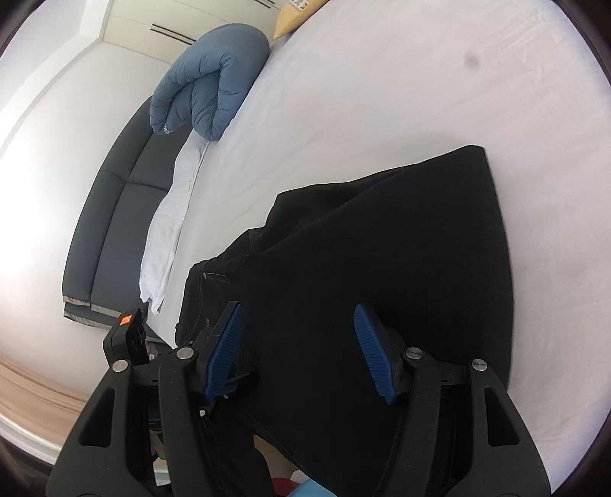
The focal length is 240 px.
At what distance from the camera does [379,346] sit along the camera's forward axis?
3.08 inches

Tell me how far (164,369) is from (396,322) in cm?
10.2

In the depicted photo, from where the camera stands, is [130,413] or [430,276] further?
[430,276]

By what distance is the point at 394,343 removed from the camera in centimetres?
8.0

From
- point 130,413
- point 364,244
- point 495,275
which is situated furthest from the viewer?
point 364,244

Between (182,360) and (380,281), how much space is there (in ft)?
0.325

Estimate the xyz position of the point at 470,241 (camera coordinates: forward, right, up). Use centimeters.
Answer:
(8.8, 7.4, 0.5)

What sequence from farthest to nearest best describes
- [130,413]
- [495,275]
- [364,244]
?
[364,244], [495,275], [130,413]

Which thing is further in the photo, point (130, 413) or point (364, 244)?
point (364, 244)

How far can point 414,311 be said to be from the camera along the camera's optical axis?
10.3 centimetres

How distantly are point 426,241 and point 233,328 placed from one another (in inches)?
3.79

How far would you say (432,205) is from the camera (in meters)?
0.102

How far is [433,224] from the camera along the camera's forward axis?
0.101 m

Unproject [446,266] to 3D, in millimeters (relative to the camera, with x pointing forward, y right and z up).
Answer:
(94, 64, -6)

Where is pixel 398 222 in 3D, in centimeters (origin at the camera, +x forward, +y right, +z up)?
(11.3, 4.7, 1.5)

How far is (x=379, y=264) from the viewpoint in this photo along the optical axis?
12.1 centimetres

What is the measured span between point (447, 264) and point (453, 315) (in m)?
0.023

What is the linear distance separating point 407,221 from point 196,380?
0.112m

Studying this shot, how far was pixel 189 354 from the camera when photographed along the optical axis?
0.226 feet

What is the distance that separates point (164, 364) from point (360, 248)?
110 millimetres

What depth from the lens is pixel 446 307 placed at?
0.091 m

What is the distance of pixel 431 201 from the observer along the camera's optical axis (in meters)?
0.103

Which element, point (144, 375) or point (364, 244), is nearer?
point (144, 375)
